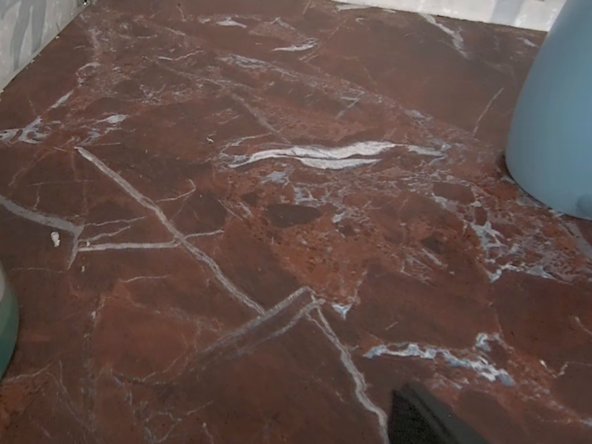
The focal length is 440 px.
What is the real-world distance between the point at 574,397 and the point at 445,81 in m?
0.195

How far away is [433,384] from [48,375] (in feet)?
0.498

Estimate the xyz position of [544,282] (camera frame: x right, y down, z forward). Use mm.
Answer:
(106, 22, 245)

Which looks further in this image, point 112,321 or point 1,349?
point 112,321

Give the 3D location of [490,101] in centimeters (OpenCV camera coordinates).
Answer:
(12.1, -7.7, 32.8)

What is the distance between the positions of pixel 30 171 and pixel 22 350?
0.099m

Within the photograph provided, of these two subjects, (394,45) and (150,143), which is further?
(394,45)

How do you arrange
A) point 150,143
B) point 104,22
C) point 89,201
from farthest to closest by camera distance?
point 104,22 > point 150,143 > point 89,201

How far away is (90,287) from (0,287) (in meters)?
0.043

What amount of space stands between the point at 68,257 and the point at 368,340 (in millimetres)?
139

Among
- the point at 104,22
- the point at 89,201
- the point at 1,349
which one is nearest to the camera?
the point at 1,349

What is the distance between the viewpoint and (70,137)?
0.800ft

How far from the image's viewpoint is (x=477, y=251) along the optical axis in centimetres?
24.9

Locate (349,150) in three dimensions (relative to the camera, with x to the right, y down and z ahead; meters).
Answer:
(0.028, -0.041, 0.278)

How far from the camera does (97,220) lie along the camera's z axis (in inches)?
8.46

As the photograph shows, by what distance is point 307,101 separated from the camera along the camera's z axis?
0.986 ft

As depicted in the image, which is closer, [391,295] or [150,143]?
[391,295]

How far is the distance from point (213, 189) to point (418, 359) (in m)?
0.117

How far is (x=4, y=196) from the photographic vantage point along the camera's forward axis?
0.210m

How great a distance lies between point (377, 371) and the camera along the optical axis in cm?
20.2

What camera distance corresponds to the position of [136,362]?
0.180 metres

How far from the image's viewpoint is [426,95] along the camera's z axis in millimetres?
323

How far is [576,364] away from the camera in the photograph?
22.3 centimetres
